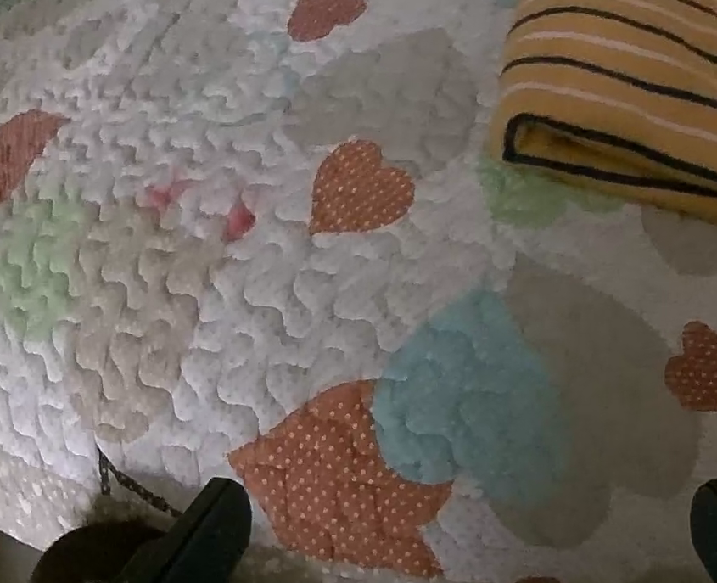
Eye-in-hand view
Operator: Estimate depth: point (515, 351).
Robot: Roughly 22.6 centimeters.
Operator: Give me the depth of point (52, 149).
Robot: I'd say 32.1 centimeters.
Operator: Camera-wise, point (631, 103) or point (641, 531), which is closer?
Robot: Point (641, 531), I think.
